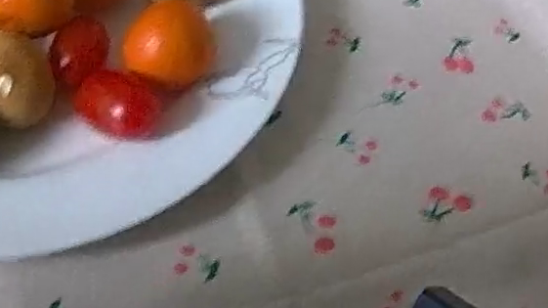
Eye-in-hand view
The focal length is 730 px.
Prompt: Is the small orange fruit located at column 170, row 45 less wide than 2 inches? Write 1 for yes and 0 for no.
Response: 1

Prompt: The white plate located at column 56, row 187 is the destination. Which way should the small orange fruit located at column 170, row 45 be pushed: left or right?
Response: Left

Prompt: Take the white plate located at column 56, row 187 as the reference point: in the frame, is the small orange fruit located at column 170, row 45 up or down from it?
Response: Up

